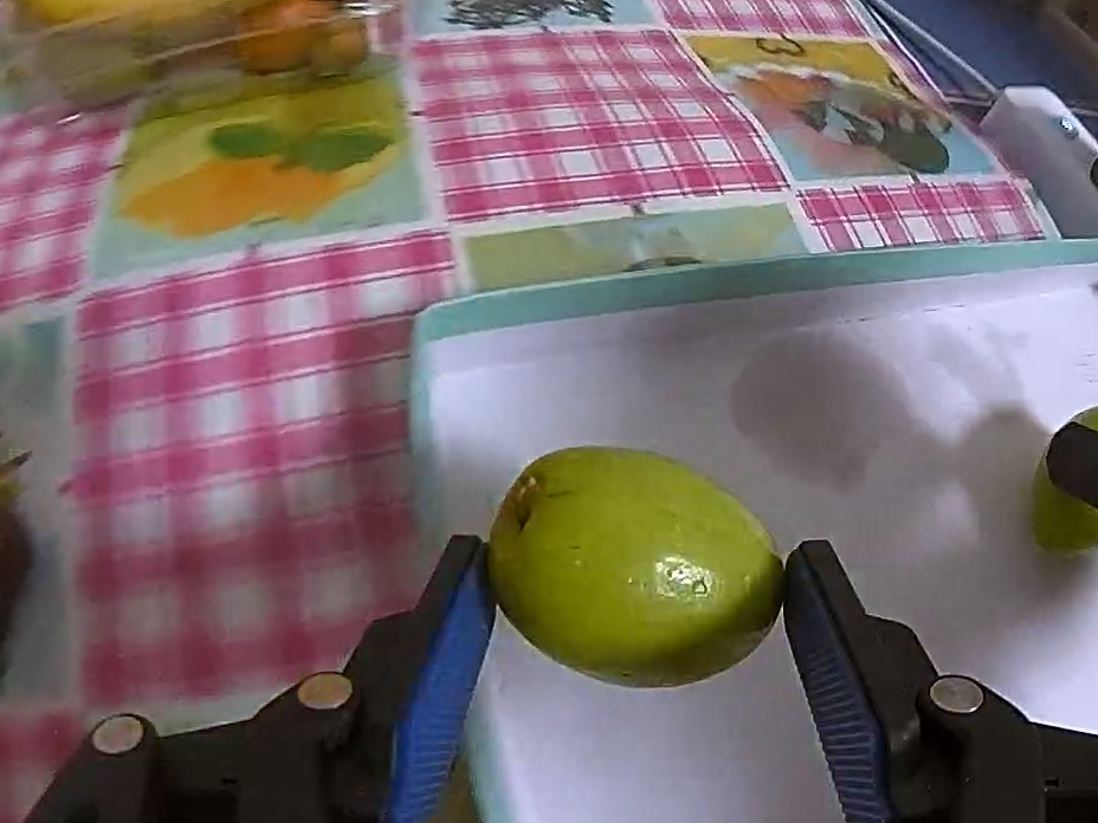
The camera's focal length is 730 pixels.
**How far does the green fruit at pixel (628, 566) lie from the point of view of this shot (cm)? A rough figure will do. Say it as you would aloud.**
ten centimetres

**I'm curious how wide the green fruit at pixel (628, 566) is. Measure in cm. A rough figure will do. Say it as you would aloud.**
five centimetres

